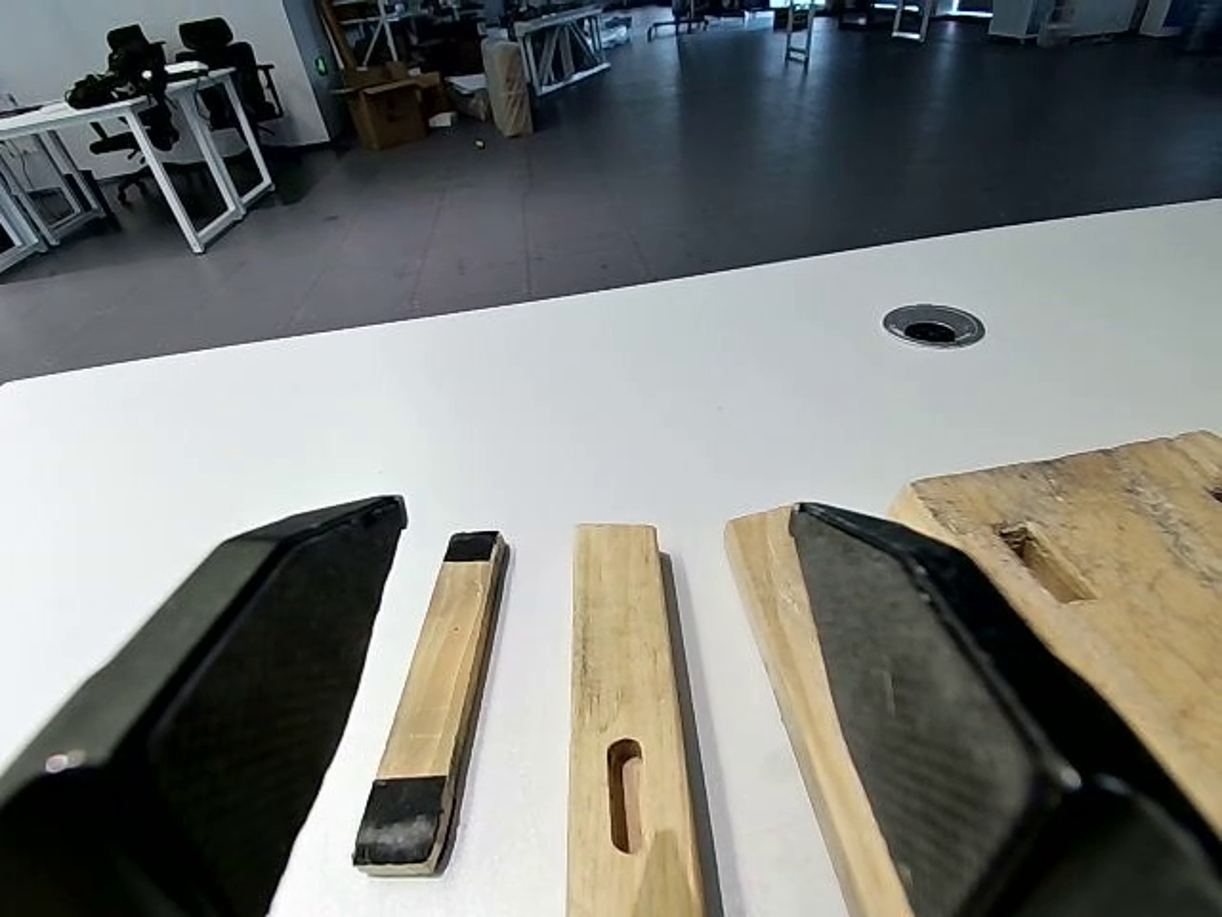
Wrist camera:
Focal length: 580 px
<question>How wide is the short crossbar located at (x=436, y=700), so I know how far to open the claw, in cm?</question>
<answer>That'd be about 2.8 cm.</answer>
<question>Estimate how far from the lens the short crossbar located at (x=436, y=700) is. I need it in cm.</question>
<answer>It's about 20.4 cm away.</answer>
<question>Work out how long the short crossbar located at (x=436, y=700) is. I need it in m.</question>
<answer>Roughly 0.131 m.</answer>
